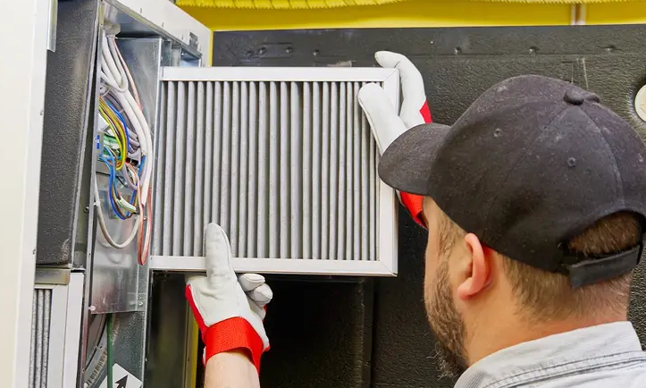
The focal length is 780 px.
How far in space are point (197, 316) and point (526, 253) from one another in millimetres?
639

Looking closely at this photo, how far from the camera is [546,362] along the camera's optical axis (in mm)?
928

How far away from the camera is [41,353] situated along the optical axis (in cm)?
104

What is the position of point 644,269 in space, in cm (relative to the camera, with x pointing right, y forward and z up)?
(62, 155, -15)

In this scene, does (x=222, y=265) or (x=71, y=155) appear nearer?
(x=71, y=155)

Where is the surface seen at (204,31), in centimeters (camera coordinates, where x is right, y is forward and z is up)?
(-25, 161, 34)

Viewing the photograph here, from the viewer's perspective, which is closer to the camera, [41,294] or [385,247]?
[41,294]

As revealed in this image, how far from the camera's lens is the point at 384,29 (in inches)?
64.8

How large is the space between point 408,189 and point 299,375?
624mm

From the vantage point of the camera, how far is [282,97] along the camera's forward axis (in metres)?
1.41

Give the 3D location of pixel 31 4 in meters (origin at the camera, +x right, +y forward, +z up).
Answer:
(-0.35, 0.93, 0.23)

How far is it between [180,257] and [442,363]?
495 mm

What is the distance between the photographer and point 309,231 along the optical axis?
1378mm

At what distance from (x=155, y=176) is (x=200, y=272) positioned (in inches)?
7.5

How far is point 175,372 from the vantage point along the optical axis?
155 centimetres

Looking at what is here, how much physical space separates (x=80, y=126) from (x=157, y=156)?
313mm

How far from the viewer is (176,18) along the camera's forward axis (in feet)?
4.78

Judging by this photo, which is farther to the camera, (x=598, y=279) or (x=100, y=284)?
(x=100, y=284)

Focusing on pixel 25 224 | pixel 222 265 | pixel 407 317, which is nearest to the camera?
pixel 25 224

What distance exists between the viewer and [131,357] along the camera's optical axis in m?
1.38

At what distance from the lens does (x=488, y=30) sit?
1.63 m

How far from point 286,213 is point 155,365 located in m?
0.41

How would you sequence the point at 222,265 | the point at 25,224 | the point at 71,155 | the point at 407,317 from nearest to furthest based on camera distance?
the point at 25,224, the point at 71,155, the point at 222,265, the point at 407,317
